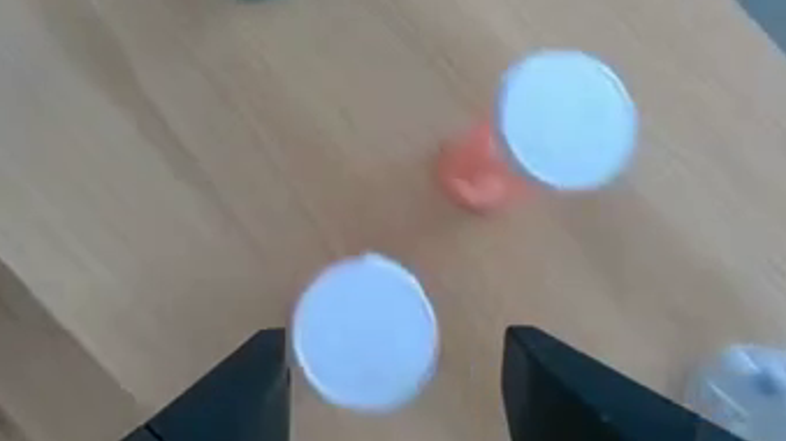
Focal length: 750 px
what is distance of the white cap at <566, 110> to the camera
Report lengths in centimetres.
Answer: 14.0 centimetres
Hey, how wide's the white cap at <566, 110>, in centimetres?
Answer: 2.7 centimetres
